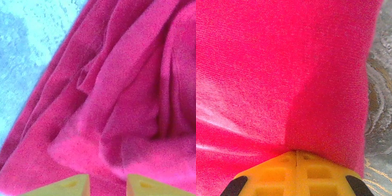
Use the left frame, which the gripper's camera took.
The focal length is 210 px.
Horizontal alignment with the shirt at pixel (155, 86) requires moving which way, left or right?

right

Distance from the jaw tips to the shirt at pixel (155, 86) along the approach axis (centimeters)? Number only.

8

